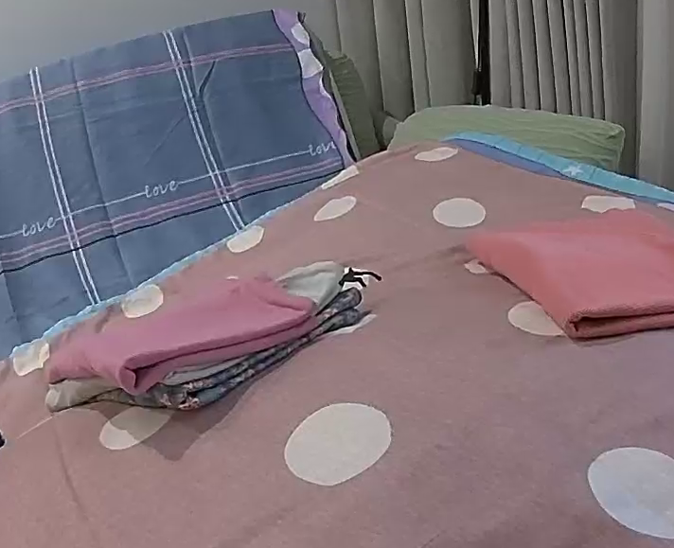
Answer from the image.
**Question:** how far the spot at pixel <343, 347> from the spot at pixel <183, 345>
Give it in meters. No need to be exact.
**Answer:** ~0.13 meters

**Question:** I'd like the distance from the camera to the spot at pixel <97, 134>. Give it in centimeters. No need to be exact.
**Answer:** ~109 centimeters

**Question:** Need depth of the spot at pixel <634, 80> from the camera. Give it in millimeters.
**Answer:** ~1015 millimeters

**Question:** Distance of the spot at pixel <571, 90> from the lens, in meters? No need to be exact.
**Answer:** ~1.09 meters

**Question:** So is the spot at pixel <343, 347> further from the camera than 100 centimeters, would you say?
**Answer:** no

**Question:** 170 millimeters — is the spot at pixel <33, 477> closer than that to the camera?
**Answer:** no

